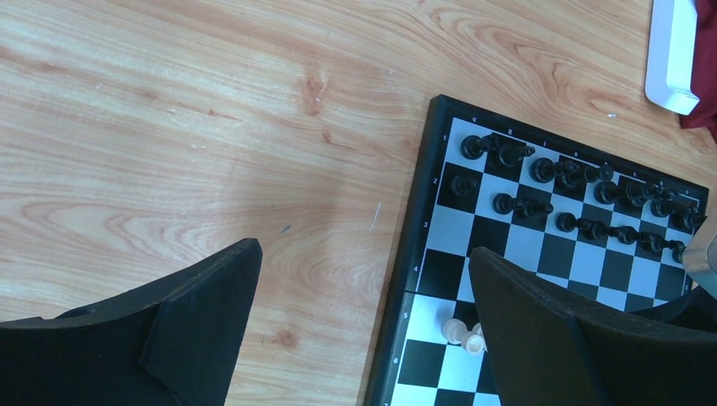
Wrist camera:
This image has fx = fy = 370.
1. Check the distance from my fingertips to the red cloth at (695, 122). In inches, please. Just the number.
14.4
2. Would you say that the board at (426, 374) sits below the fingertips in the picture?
yes
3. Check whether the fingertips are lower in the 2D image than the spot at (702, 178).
yes
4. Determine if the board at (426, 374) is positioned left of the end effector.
no
